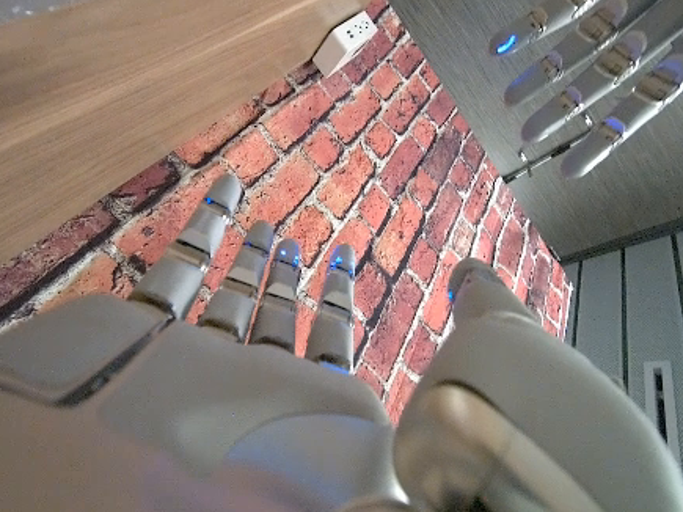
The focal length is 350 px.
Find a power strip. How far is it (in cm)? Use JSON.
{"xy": [347, 40], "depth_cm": 61.5}
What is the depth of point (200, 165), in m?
0.47
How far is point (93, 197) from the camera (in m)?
0.37
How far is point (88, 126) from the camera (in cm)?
26.8
